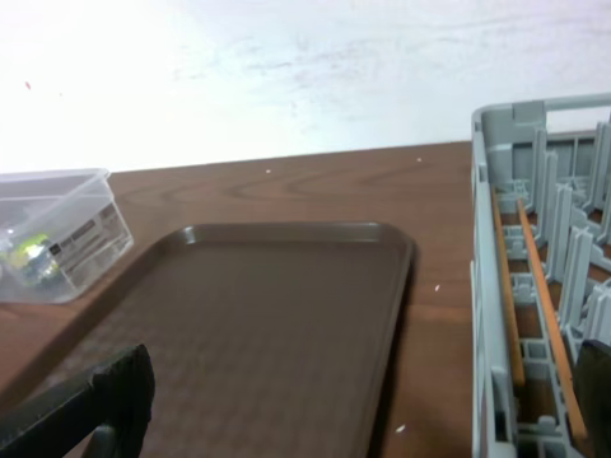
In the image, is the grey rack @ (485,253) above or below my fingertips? The grey rack @ (485,253) appears above the fingertips in the image.
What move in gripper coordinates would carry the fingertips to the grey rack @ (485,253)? It's 6.5 cm right, 3.5 cm down and 12.7 cm forward in the gripper's frame.
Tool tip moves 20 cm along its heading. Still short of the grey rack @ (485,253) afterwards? No
